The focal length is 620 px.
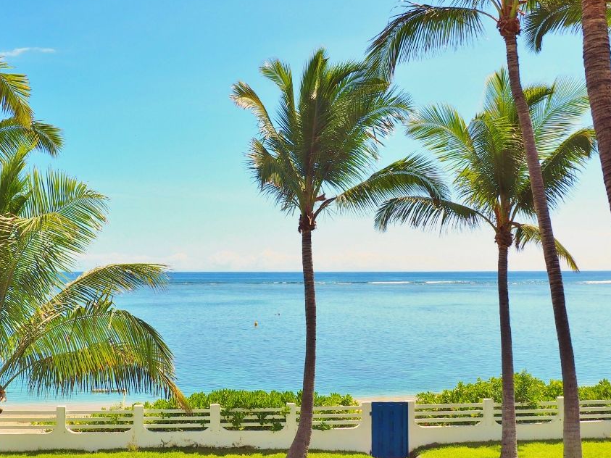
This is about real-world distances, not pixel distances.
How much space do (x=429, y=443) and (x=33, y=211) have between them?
32.2ft

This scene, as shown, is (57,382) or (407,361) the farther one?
(407,361)

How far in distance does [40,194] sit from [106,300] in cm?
168

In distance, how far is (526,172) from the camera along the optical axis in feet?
41.3

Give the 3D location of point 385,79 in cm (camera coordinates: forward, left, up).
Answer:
(1166, -145, 277)

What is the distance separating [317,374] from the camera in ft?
119

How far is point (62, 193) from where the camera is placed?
7.79m

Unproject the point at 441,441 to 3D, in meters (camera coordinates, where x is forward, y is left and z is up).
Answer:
(13.83, -2.91, -4.59)

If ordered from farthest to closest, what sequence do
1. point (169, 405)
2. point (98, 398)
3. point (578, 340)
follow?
point (578, 340) > point (98, 398) > point (169, 405)

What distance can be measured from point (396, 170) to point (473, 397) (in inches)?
268

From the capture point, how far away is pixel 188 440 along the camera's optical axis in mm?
13144

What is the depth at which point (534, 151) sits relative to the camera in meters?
10.5

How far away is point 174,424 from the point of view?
13.2 metres

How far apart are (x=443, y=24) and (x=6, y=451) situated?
1189 centimetres

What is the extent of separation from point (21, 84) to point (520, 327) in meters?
60.6

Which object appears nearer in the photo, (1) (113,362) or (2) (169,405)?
(1) (113,362)

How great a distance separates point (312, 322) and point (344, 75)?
4796 mm

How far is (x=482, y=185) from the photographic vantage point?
12718 millimetres

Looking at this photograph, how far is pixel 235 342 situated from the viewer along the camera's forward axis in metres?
48.3

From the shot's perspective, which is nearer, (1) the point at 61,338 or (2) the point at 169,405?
(1) the point at 61,338

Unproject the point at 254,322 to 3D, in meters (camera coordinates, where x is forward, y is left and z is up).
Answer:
(62.83, 5.18, -9.41)

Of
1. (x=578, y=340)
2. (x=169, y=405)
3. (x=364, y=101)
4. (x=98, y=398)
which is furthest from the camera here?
(x=578, y=340)

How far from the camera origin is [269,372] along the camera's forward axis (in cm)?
3564
